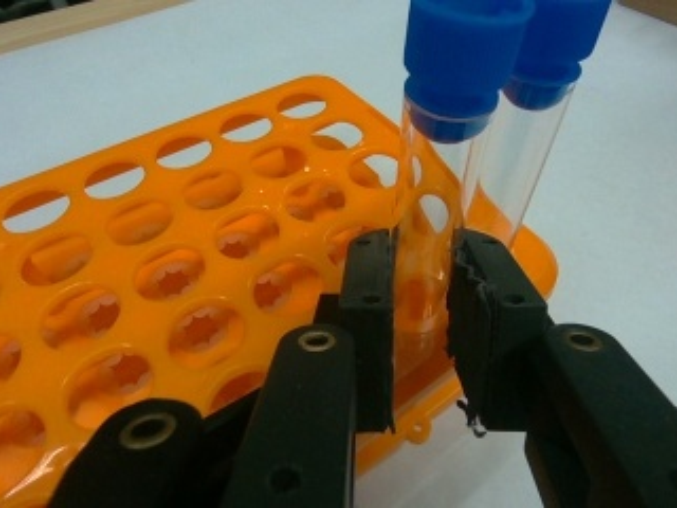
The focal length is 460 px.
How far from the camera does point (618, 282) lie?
6.71 inches

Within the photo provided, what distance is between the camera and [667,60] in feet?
0.888

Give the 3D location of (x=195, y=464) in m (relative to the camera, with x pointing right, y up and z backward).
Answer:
(-0.017, -0.026, -0.058)

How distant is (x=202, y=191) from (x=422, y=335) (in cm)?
8.6

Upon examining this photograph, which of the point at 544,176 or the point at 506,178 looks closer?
the point at 506,178

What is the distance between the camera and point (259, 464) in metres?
0.051

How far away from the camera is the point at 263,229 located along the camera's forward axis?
136 mm

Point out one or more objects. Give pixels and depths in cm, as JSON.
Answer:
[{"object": "orange rack", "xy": [142, 276], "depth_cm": 12.6}]

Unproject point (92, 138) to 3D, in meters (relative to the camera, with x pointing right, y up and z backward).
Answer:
(-0.124, 0.058, -0.242)

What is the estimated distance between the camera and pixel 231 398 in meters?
0.107

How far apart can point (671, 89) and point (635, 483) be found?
29.0 cm

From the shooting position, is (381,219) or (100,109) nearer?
(381,219)

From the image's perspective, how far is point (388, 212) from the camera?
5.30 inches

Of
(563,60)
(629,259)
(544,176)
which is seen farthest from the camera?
(544,176)

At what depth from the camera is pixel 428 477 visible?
0.434 feet

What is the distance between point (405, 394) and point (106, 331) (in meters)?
0.076

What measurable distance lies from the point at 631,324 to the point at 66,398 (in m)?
0.175

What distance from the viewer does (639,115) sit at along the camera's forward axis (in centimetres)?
23.7
